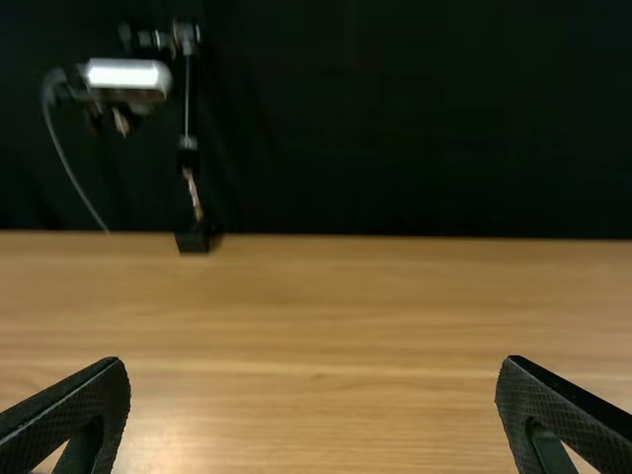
how far is it the spot at pixel x=333, y=120 to the spot at pixel x=149, y=421
[cm]
Answer:
Somewhere around 47.7 centimeters.
How far is the spot at pixel x=236, y=401 to the spot at pixel x=221, y=27 (cm)?
Answer:
Best guess: 49.8 centimeters.
depth from camera for the spot at pixel x=593, y=137
[cm]
Answer:
Maybe 57.9 centimeters.
From this vantage point, how far off is the spot at pixel x=236, y=401 (cm)?
Answer:
Its depth is about 39.2 centimeters.
Compute the depth of the spot at pixel x=149, y=421 in camera coordinates. [cm]
Answer:
About 37.8 centimeters from the camera.
